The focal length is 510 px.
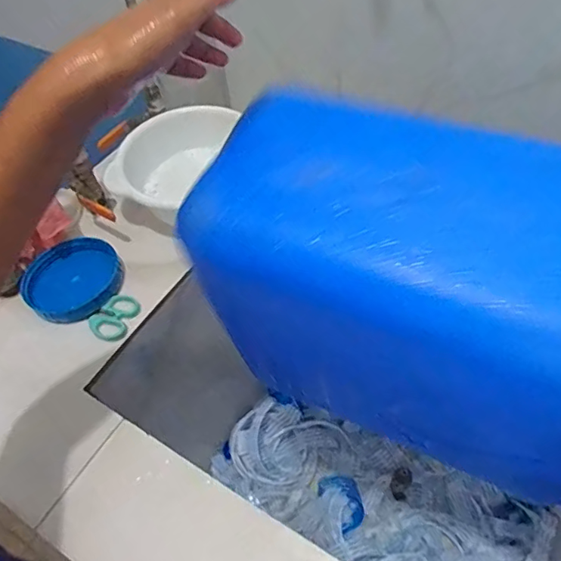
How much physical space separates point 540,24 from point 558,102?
0.081 metres

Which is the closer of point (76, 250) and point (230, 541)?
point (230, 541)

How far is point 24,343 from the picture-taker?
607 mm

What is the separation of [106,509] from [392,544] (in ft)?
1.610

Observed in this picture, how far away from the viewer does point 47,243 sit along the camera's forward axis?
65.8 centimetres

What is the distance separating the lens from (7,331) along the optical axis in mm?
616

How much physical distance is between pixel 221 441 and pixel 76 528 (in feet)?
1.478

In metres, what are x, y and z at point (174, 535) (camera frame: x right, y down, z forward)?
(-0.102, 0.244, 0.486)

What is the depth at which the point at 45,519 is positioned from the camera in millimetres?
491

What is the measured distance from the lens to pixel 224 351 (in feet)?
2.678

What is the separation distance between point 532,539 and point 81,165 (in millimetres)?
837

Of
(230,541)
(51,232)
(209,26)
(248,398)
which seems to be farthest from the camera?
(248,398)

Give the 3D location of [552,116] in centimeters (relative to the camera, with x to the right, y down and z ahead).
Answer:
(29.5, -17.9, 55.2)

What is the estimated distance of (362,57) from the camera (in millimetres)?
646

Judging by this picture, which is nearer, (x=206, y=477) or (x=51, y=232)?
(x=206, y=477)

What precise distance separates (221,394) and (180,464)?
13.17 inches

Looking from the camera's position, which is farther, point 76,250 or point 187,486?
point 76,250

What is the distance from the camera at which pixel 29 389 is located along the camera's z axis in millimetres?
576

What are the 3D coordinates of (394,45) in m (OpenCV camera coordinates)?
(0.139, -0.287, 0.622)

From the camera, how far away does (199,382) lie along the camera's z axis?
780 mm

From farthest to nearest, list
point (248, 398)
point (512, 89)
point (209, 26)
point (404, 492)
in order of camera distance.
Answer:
point (248, 398) → point (404, 492) → point (512, 89) → point (209, 26)

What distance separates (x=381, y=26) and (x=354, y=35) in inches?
1.34

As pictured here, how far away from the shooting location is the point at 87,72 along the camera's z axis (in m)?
0.293
